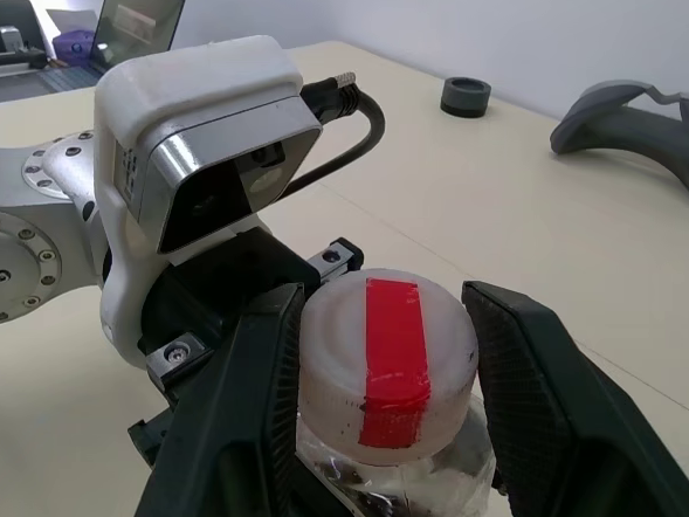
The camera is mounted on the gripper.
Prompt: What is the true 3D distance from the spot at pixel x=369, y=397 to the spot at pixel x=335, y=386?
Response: 7 mm

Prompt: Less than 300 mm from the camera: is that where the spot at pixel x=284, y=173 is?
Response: yes

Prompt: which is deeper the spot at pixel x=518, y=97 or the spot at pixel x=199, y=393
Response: the spot at pixel x=518, y=97

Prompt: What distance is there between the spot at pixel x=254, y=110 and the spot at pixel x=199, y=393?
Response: 61 mm

